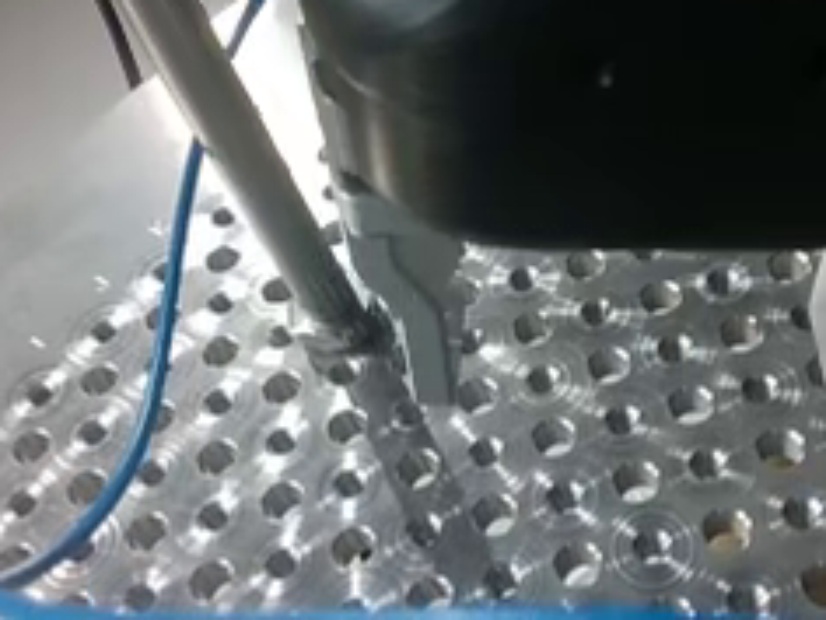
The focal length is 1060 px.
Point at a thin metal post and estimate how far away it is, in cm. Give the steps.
Position in the image: (243, 145)
Edge pixels: (194, 127), (246, 99)
Span in pixels = sqrt((246 - 194)^2 + (127 - 99)^2) = 59 px
Real span: about 1.0 cm
Distance from the camera = focal length * real span / span in pixels = 1060 * 1.0 / 59 = 18.0 cm
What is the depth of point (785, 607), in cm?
18.6
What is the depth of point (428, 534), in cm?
20.7
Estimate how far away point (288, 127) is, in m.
0.283
